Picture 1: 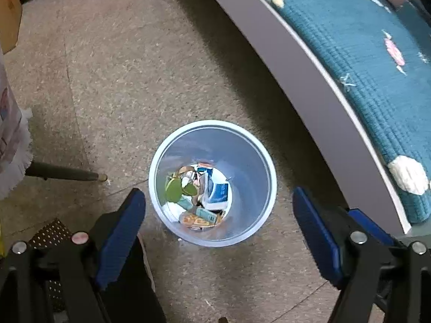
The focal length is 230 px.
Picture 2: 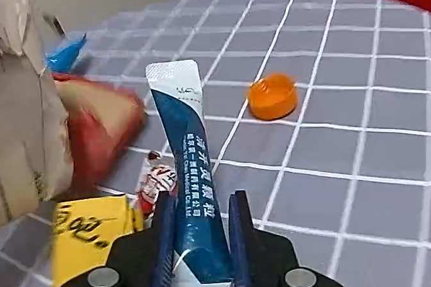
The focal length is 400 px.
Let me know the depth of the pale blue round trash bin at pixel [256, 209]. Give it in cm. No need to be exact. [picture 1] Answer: The depth is 47 centimetres.
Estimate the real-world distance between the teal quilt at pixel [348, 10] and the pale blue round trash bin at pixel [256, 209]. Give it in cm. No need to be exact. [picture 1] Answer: Approximately 55 centimetres.
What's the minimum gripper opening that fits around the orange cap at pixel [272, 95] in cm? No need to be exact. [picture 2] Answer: I'd put it at 3 centimetres.
